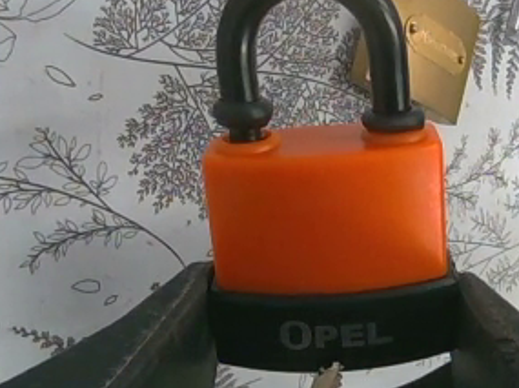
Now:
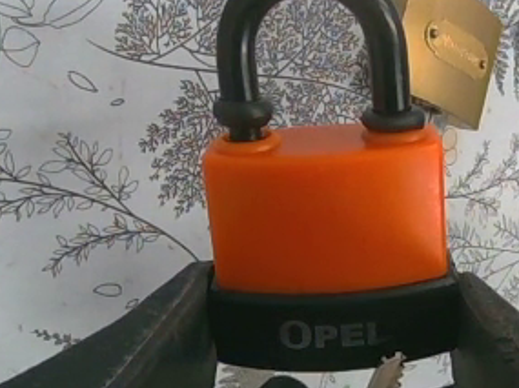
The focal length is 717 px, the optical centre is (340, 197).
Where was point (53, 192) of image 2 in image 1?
[31, 188]
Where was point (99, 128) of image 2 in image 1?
[77, 123]
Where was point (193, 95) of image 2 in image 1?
[173, 90]
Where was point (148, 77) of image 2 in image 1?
[126, 72]
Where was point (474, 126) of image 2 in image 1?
[452, 121]
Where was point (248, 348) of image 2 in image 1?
moved
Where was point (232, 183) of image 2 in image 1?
moved
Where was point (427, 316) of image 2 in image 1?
moved
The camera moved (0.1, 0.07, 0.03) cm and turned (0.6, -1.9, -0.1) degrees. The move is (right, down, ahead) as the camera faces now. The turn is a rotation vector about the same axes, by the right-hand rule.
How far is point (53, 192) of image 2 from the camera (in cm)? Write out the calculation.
In image 1: (31, 188)
Lens distortion: small
Corrected for the turn = (31, 188) rotated by (-0.6, 1.9, 0.1) degrees = (59, 195)
Parallax in x = 59 - 53 = 6 px, too small to triangulate
Depth by eye ≈ 18.7 cm
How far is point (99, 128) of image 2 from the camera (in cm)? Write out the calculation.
In image 1: (77, 123)
Lens distortion: small
Corrected for the turn = (77, 123) rotated by (-0.6, 1.9, 0.1) degrees = (104, 131)
Parallax in x = 104 - 99 = 5 px, too small to triangulate
Depth by eye ≈ 19.2 cm
